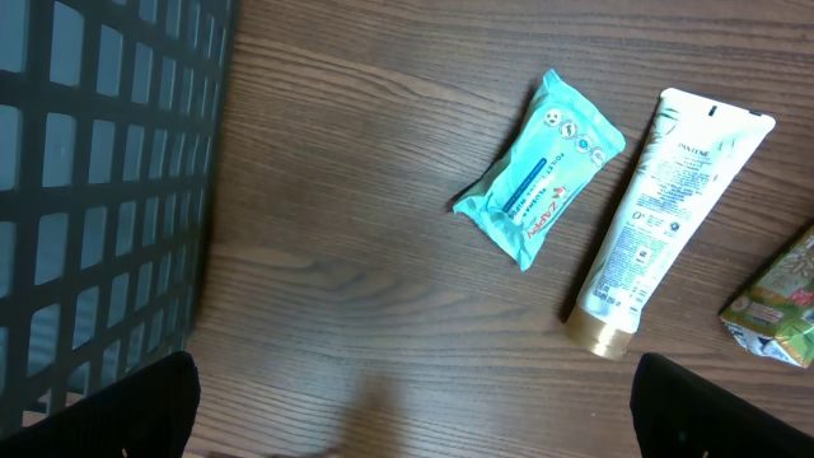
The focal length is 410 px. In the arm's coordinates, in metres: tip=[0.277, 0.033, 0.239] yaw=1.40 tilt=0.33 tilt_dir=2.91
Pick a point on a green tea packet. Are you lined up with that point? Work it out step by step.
Green tea packet: at (767, 317)
Going straight down, the gripper lands at: (401, 232)
Error right in the image: about 0.295 m
Error up in the image: about -0.061 m
Image right, in the arm's axes = (cos(yaw), sin(yaw)) = (cos(1.40), sin(1.40)) = (0.170, 0.985)
Image up, in the arm's axes = (-sin(yaw), cos(yaw)) = (-0.985, 0.170)
Move = error right * image right + error up * image up = 0.295 * (0.170, 0.985) + (-0.061) * (-0.985, 0.170) = (0.110, 0.280) m
New position = tip + move = (0.277, 0.033) + (0.110, 0.280) = (0.387, 0.313) m
Length of the move = sqrt(0.110^2 + 0.280^2) = 0.301 m
Lined up (within 0.02 m)? 0.301 >= 0.02, so no
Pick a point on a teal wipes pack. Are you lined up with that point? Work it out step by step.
Teal wipes pack: at (569, 140)
Going straight down, the gripper lands at: (401, 232)
Error right in the image: about 0.122 m
Error up in the image: about 0.075 m
Image right, in the arm's axes = (cos(yaw), sin(yaw)) = (cos(1.40), sin(1.40)) = (0.170, 0.985)
Image up, in the arm's axes = (-sin(yaw), cos(yaw)) = (-0.985, 0.170)
Move = error right * image right + error up * image up = 0.122 * (0.170, 0.985) + 0.075 * (-0.985, 0.170) = (-0.053, 0.133) m
New position = tip + move = (0.277, 0.033) + (-0.053, 0.133) = (0.224, 0.166) m
Length of the move = sqrt((-0.053)^2 + 0.133^2) = 0.143 m
Lined up (within 0.02 m)? 0.143 >= 0.02, so no
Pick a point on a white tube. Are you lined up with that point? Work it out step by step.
White tube: at (707, 134)
Going straight down, the gripper lands at: (401, 232)
Error right in the image: about 0.228 m
Error up in the image: about 0.082 m
Image right, in the arm's axes = (cos(yaw), sin(yaw)) = (cos(1.40), sin(1.40)) = (0.170, 0.985)
Image up, in the arm's axes = (-sin(yaw), cos(yaw)) = (-0.985, 0.170)
Move = error right * image right + error up * image up = 0.228 * (0.170, 0.985) + 0.082 * (-0.985, 0.170) = (-0.042, 0.239) m
New position = tip + move = (0.277, 0.033) + (-0.042, 0.239) = (0.235, 0.272) m
Length of the move = sqrt((-0.042)^2 + 0.239^2) = 0.243 m
Lined up (within 0.02 m)? 0.243 >= 0.02, so no
